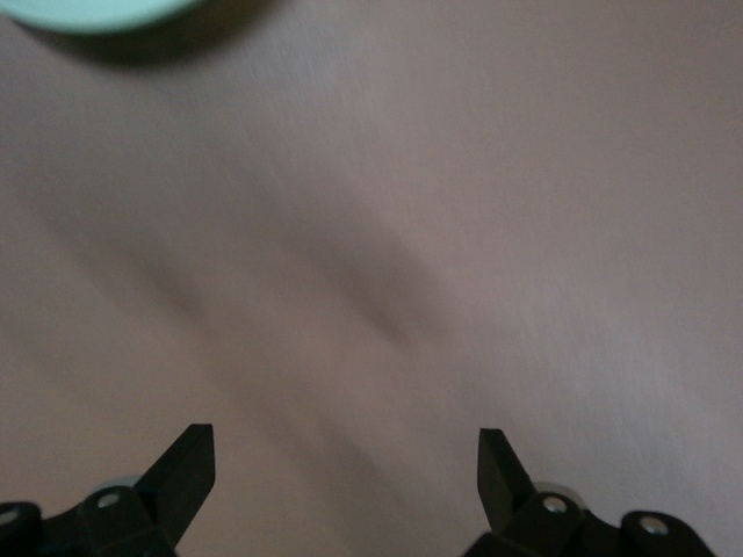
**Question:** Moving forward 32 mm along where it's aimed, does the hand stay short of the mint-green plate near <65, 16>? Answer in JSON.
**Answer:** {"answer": true}

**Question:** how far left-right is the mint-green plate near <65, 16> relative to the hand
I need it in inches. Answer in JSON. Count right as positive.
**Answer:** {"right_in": -4.9}

